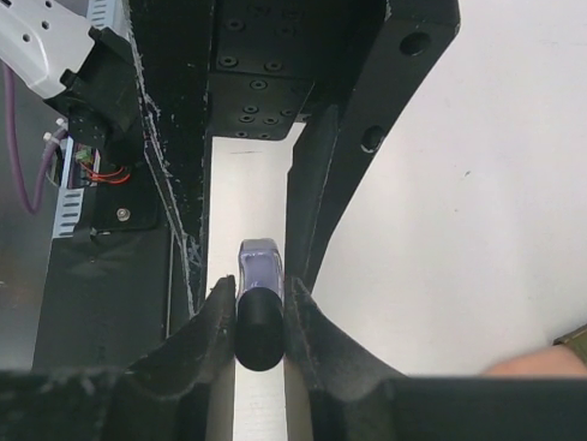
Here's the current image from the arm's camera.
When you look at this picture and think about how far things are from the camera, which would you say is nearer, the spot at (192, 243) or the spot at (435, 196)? The spot at (192, 243)
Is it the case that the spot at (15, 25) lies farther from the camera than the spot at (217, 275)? Nope
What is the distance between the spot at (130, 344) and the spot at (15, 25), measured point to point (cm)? 28.4cm
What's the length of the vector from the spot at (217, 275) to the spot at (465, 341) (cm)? 23.7cm
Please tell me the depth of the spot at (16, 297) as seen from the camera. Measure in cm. 45.6cm
